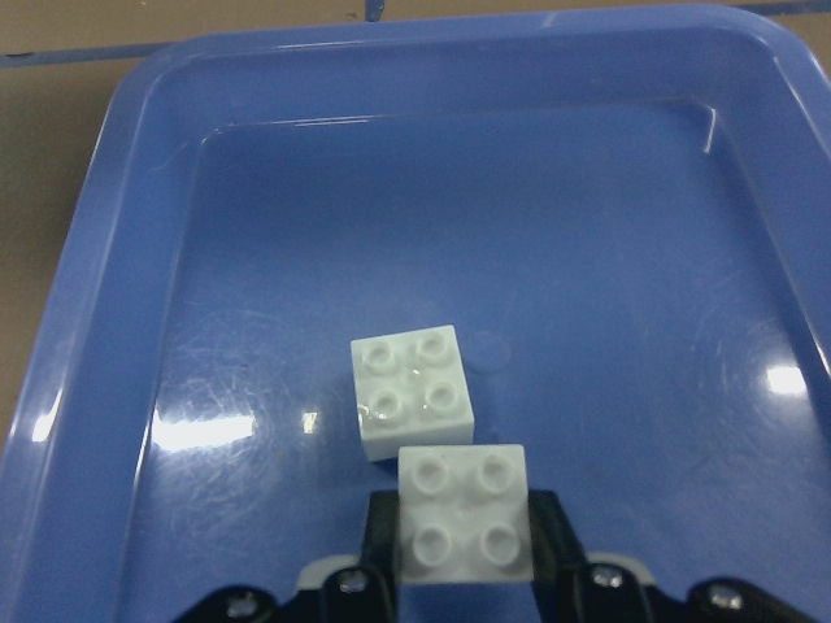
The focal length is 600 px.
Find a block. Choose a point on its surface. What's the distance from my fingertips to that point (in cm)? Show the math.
Where the fingertips would meet: at (463, 533), depth ≈ 16.0 cm
Block: at (410, 388), depth ≈ 17.1 cm
Ahead = object depth − fingertip depth = 17.1 − 16.0 = 1.1 cm
Right of the fingertips ≈ -1.4 cm
Down from the fingertips ≈ -3.7 cm
Straight-line distance = √(ahead² + right² + down²) = √(1.1² + (-1.4)² + (-3.7)²) = 4.1 cm
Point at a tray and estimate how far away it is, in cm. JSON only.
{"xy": [592, 188], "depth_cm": 23.2}
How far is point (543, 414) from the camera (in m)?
0.186
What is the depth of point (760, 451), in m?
0.177
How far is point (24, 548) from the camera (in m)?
0.146
